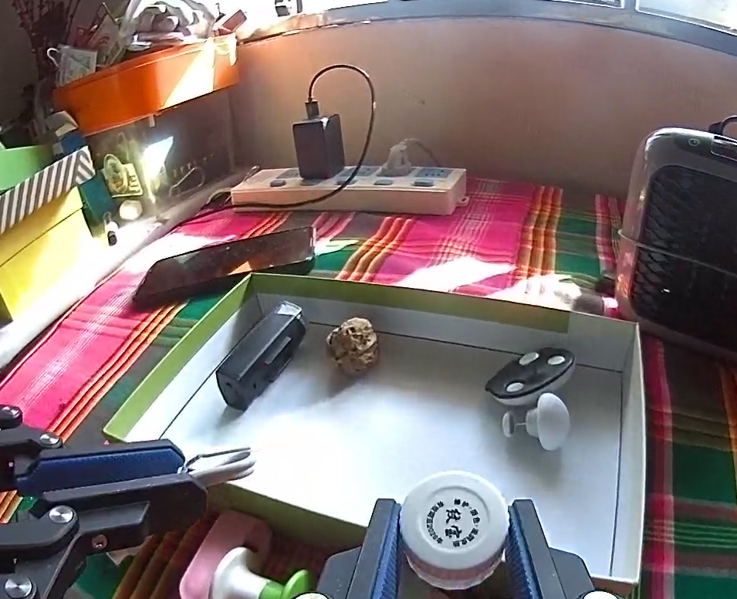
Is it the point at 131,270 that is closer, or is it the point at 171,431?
the point at 171,431

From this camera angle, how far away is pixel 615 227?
1.325 feet

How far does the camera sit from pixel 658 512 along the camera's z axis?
16.2 centimetres

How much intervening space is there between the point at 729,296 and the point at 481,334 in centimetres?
14.6

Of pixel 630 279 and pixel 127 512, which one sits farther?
pixel 630 279

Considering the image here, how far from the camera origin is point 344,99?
1.941 ft

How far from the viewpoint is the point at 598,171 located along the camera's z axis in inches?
19.02

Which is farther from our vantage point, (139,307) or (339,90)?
(339,90)

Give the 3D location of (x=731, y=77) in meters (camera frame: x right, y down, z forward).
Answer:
(0.354, -0.260, 0.351)

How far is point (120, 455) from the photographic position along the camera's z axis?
0.131 meters

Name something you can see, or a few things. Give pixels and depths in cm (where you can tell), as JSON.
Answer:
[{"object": "black block", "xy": [262, 356], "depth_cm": 25.2}, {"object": "white cap", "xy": [454, 521], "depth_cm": 9.9}, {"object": "box", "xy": [633, 462]}, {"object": "tan knobbly nut", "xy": [353, 343], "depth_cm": 24.7}, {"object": "black fob", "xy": [529, 373], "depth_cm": 22.0}]

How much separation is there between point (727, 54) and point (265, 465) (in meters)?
0.551

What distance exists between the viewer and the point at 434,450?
0.691 feet

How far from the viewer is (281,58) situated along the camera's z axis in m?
0.599

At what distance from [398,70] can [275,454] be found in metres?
0.487

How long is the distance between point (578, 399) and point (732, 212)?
134 millimetres

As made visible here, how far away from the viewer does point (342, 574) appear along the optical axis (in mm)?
82

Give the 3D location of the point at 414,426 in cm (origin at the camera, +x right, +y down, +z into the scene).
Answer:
(2.2, 6.2, 22.5)
